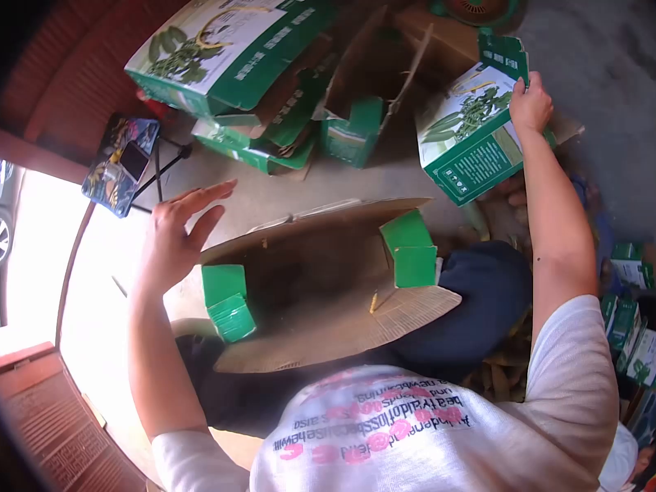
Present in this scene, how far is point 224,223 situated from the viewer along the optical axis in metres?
0.726

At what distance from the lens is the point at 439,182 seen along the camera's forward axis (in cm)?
45.8

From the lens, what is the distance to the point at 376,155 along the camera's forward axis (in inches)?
29.17

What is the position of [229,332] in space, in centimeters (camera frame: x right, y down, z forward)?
(-15.4, 13.1, 35.2)

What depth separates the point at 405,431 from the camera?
186 mm

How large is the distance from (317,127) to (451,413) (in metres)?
0.673

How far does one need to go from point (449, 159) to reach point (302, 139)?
369 millimetres

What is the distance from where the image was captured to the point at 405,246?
0.369 m

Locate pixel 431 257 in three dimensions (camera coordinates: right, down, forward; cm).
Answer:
(16.1, 1.9, 37.2)

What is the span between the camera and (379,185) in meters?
0.758

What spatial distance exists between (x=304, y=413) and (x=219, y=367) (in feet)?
0.389

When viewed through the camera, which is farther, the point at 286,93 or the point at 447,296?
the point at 286,93

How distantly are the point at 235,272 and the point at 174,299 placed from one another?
495 mm

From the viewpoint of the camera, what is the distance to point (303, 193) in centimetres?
74.5

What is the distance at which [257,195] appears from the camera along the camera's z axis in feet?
2.365

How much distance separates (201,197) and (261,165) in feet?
1.443

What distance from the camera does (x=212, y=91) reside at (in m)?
0.331

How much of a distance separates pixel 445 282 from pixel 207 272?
0.373 meters

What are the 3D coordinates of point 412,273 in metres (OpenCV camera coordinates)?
(0.128, 0.043, 0.369)

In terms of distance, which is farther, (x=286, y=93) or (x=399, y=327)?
(x=286, y=93)
